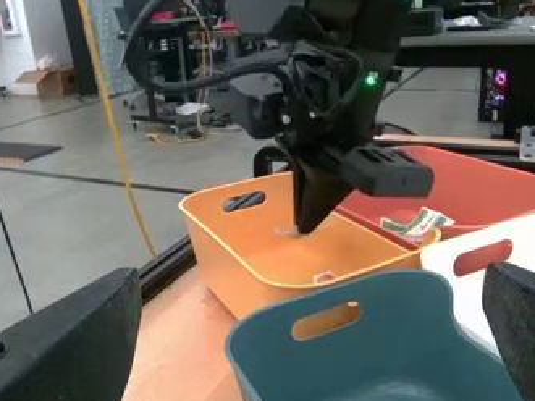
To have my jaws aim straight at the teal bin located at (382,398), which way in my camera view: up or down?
down
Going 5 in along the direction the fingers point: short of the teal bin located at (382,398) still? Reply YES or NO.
YES
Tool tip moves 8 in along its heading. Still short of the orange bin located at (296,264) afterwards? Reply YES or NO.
YES
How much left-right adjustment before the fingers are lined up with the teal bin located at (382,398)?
right 2.7 in
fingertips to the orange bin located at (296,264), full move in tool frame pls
right 1.0 in, then down 7.4 in, then forward 14.4 in
